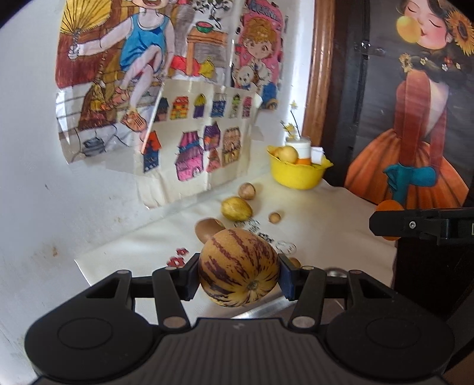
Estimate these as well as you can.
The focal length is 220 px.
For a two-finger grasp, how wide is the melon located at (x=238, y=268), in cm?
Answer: 4.6
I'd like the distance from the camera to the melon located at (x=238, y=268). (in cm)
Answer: 11.2
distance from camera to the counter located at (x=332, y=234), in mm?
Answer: 489
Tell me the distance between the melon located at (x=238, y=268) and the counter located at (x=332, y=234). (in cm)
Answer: 43.8
